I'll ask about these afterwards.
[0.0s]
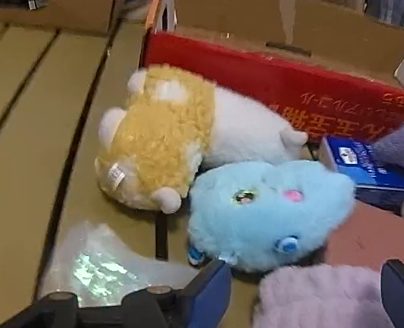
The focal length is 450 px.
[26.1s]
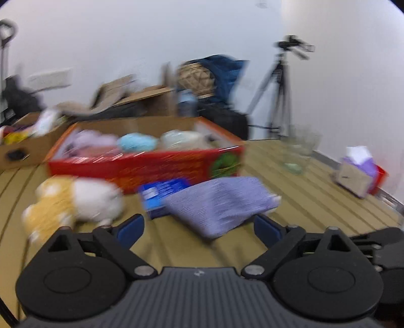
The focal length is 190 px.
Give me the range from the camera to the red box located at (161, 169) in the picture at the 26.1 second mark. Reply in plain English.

Close to 280 mm.

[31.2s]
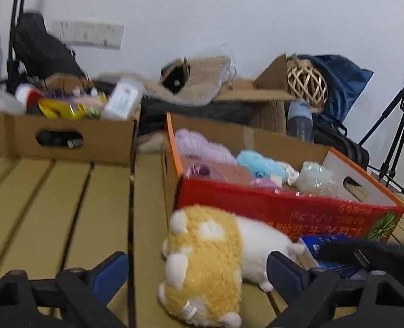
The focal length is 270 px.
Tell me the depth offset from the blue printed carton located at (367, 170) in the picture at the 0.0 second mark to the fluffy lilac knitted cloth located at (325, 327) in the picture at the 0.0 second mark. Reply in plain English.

I'd say -140 mm.

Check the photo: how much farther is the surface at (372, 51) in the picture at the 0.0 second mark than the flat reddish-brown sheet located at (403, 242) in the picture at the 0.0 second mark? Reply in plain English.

Around 307 mm, I think.

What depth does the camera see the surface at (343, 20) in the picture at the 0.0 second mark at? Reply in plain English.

Maybe 508 mm.

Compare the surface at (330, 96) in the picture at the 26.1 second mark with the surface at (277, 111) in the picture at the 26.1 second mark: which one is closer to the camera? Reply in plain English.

The surface at (277, 111) in the picture at the 26.1 second mark, by the look of it.

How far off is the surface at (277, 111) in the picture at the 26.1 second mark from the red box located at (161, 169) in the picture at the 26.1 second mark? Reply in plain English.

I get 1091 mm.

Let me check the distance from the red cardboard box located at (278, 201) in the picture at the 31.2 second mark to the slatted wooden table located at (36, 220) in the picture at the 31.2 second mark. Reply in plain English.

About 243 mm apart.

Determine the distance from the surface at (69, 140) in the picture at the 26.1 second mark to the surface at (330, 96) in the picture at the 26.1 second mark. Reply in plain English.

Somewhere around 2091 mm.

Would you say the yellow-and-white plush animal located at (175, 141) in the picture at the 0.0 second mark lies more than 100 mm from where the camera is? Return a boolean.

true

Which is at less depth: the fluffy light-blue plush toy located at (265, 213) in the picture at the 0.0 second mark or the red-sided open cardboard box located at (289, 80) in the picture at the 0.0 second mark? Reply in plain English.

Pretty sure it's the fluffy light-blue plush toy.

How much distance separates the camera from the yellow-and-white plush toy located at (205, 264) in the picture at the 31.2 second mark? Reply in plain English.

Estimated at 170 mm.

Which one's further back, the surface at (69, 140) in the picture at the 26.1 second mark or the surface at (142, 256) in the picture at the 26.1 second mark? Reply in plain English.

It would be the surface at (69, 140) in the picture at the 26.1 second mark.

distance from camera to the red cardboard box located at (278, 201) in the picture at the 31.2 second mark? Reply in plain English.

That's 257 mm.

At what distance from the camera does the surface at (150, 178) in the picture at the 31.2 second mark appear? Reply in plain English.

375 mm, roughly.

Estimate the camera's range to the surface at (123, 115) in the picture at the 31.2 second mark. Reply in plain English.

367 mm.

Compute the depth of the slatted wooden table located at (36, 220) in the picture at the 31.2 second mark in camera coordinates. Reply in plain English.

It's 236 mm away.

